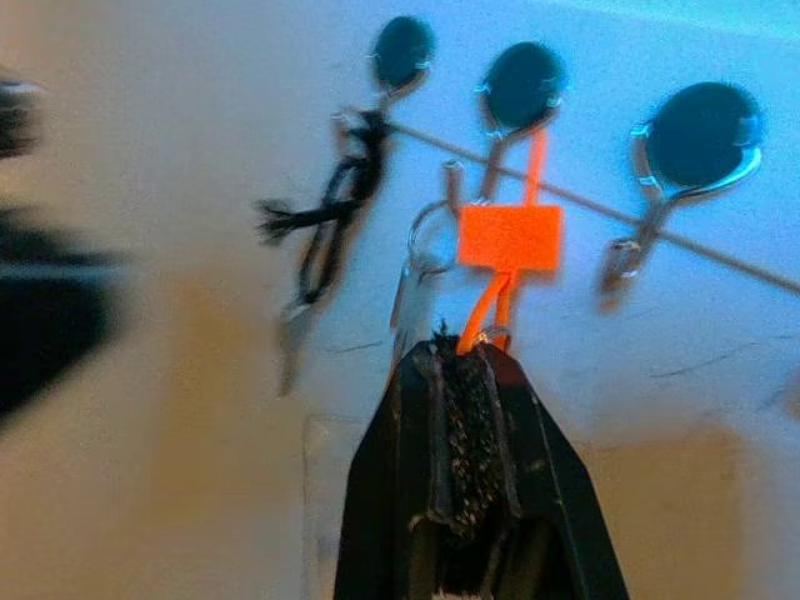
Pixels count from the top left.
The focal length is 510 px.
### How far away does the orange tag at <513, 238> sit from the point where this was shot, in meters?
Roughly 0.116 m.

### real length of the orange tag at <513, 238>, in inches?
Roughly 0.9 in.

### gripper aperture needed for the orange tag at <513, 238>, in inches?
Roughly 0.6 in.

